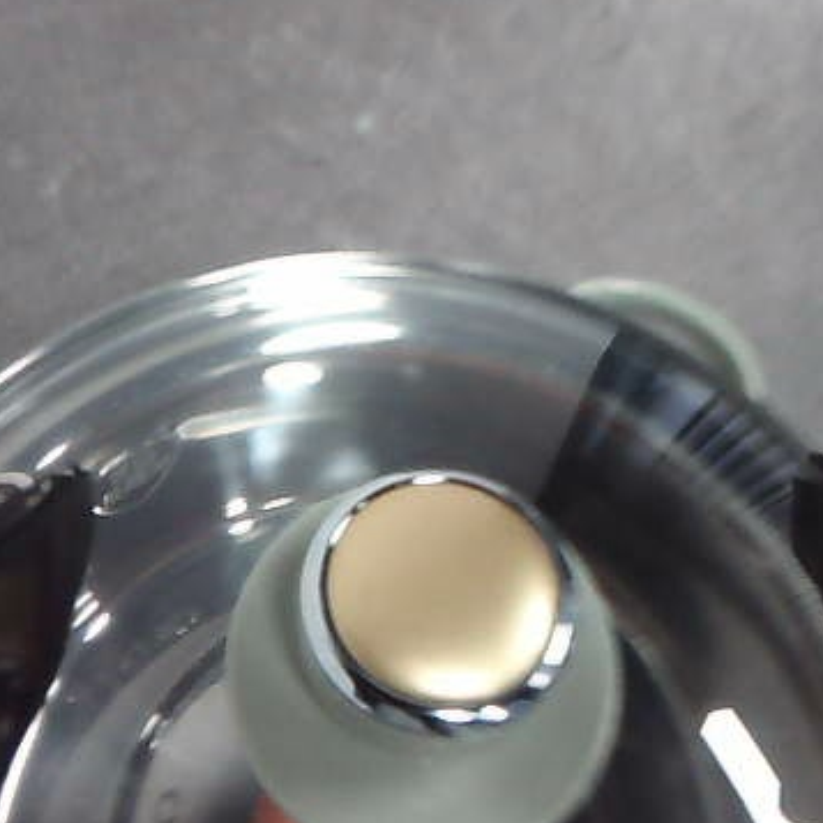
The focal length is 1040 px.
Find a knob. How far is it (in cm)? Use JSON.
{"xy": [436, 593], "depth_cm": 17.4}
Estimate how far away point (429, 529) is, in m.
0.18
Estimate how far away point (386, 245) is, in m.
0.48
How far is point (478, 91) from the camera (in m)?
0.57
